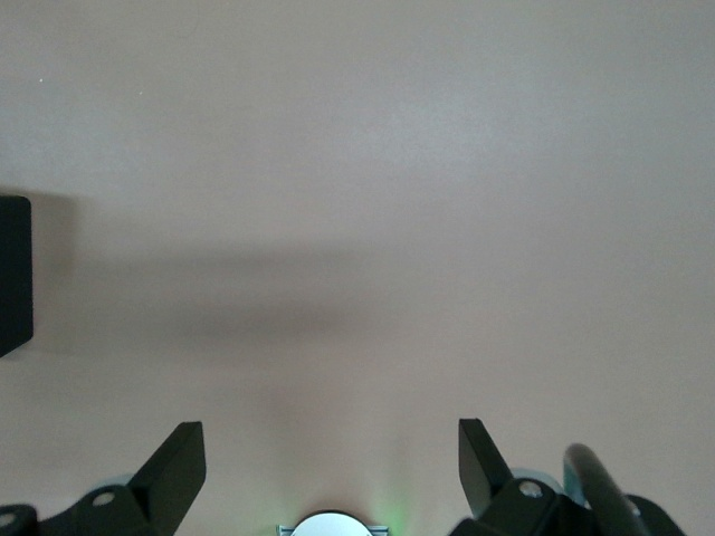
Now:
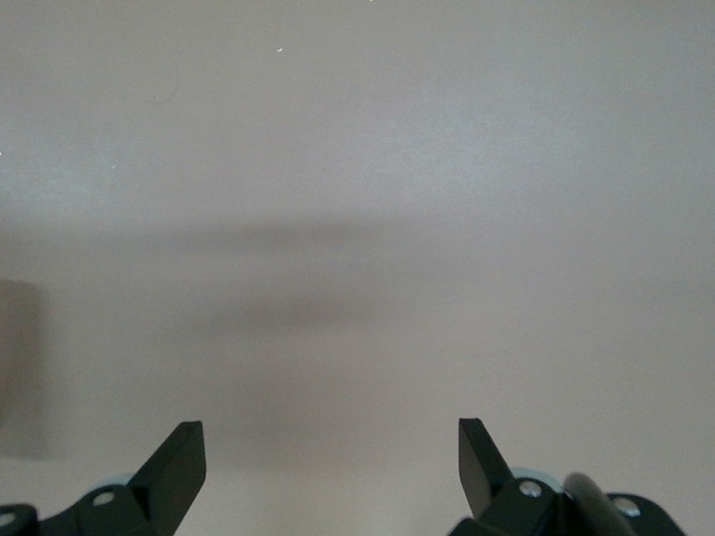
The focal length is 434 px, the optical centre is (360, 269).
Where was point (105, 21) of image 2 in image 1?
out of view
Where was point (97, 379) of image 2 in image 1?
[124, 284]
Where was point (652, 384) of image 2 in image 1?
[602, 286]
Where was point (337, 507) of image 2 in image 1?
[334, 398]
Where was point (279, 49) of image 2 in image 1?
out of view
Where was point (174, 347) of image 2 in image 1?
[193, 255]
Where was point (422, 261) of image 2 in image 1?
[409, 178]
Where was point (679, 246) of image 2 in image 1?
[623, 165]
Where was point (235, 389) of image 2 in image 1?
[246, 292]
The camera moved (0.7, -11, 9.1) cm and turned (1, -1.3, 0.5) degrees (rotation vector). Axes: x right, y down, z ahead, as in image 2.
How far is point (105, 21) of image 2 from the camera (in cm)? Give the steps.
Match in image 1: out of view, so can't triangulate
Estimated depth ≈ 49.0 cm
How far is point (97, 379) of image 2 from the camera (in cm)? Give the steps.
Match in image 1: (124, 284)
Lens distortion: small
With the camera's turn undone = (124, 284) rotated by (-1, 1.3, -0.5) degrees = (137, 293)
Shift in y = 293 − 379 = -86 px
Pixels from centre = 293 − 269 = 24 px
Depth = (focal length × move down − pixels from centre × move ahead) ÷ shift = (434 × (-11) − 24 × 9.1) ÷ (-86) = (-4774 − 218.4) ÷ (-86) = -4992.4 ÷ (-86) = 58.1 cm
